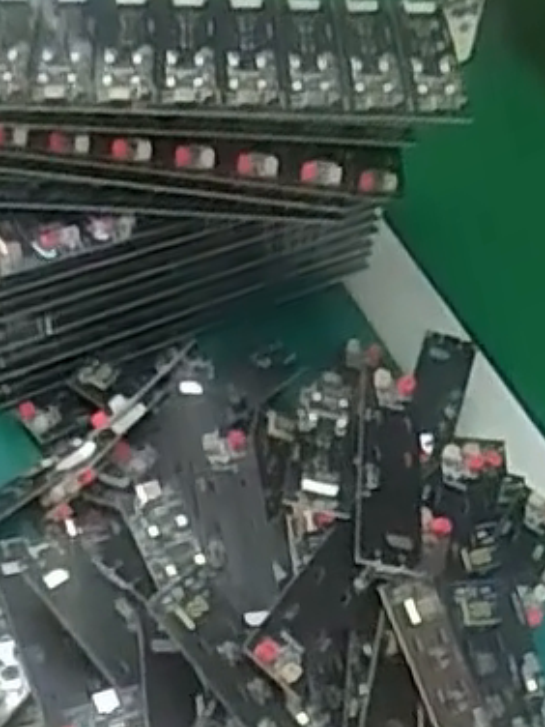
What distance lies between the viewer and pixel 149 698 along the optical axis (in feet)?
1.24

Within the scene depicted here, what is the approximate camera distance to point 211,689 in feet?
1.21

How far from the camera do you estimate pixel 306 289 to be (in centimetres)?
55.9

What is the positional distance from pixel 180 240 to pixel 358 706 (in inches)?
8.22

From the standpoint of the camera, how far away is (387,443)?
1.430 feet

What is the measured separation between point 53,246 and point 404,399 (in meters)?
0.15

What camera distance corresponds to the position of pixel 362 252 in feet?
1.86

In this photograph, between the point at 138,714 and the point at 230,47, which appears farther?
the point at 230,47

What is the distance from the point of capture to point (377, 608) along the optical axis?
39.8 cm

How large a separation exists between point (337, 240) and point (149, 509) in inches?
7.72

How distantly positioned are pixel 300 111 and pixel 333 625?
0.662 ft

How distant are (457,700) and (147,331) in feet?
0.71

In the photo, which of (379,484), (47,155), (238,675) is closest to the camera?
(238,675)

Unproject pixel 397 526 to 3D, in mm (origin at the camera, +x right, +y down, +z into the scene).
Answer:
(44, 57, 407)

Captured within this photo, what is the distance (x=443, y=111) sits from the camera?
46.3 cm

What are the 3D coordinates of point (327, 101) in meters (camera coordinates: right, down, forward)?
(0.022, -0.103, 0.464)

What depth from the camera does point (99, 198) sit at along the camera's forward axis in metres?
0.47

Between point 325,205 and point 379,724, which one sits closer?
point 379,724

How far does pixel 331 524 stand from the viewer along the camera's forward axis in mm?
405

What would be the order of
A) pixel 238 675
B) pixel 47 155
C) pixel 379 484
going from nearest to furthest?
1. pixel 238 675
2. pixel 379 484
3. pixel 47 155

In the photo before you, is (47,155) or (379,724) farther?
(47,155)

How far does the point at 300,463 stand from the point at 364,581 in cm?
5.3

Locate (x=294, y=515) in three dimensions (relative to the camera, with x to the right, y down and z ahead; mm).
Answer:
(8, 53, 403)
